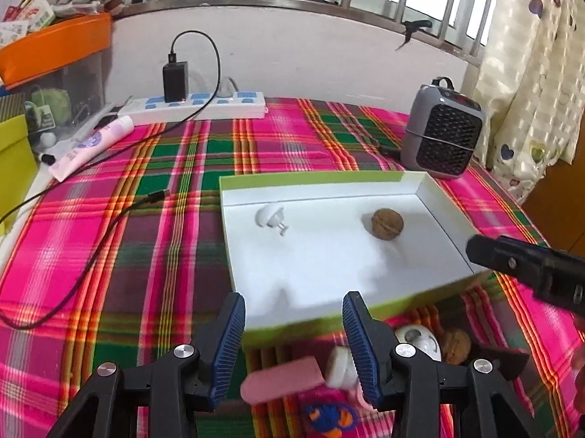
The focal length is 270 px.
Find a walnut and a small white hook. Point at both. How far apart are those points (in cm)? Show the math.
Walnut: pixel (386, 224), depth: about 23.6 cm
Small white hook: pixel (270, 218), depth: about 23.3 cm
Offset across the image: about 10.5 cm
Depth offset = 23.6 - 23.3 = 0.3 cm
Distance = sqrt(offset across the image^2 + depth offset^2) = sqrt(10.5^2 + 0.3^2) = 10.5 cm
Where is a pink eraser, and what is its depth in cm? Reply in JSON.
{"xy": [280, 380], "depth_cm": 13.3}
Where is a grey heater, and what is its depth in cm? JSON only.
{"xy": [442, 130], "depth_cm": 29.9}
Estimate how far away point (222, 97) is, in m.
0.40
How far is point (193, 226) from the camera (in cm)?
23.1
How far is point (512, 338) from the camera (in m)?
0.18
